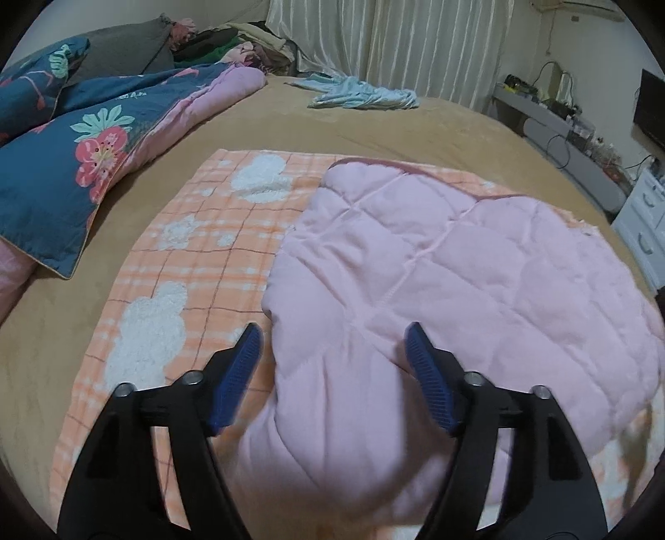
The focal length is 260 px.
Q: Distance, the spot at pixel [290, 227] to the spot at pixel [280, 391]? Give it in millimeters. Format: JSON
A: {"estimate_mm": 232}
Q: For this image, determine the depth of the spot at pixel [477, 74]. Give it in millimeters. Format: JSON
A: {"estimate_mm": 1676}
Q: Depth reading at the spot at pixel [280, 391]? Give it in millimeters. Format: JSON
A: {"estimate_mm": 95}
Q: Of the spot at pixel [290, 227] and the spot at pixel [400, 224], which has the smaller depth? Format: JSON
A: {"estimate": "spot at pixel [400, 224]"}
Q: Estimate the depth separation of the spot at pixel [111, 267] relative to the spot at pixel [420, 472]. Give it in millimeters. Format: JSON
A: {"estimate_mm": 171}
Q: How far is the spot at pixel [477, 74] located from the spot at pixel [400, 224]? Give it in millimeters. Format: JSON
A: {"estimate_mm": 2732}
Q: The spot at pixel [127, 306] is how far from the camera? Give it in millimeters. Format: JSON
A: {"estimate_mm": 212}
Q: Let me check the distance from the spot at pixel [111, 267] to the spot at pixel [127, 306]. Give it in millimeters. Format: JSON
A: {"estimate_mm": 83}
